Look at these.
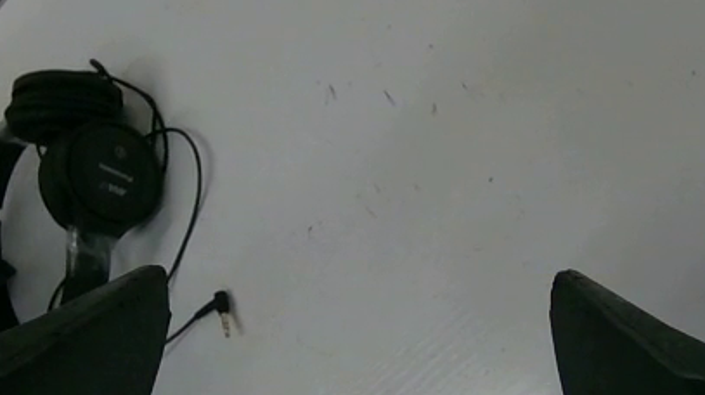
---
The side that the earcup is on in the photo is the left.
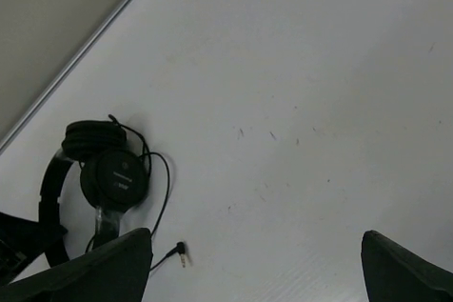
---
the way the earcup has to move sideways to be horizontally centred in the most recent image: right.
